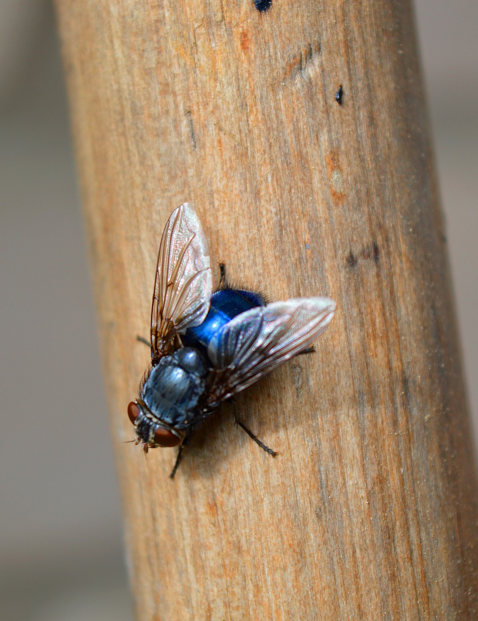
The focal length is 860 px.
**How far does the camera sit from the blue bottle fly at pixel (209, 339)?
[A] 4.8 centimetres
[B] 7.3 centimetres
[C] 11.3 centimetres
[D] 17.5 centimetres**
[A] 4.8 centimetres

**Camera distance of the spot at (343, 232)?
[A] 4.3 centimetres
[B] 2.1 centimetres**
[A] 4.3 centimetres

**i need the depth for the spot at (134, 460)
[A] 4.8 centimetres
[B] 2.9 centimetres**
[A] 4.8 centimetres

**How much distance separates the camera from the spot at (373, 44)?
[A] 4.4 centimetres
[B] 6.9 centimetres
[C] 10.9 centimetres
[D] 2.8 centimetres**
[A] 4.4 centimetres

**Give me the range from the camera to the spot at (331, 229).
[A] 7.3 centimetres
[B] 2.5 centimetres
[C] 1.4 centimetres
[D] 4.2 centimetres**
[D] 4.2 centimetres

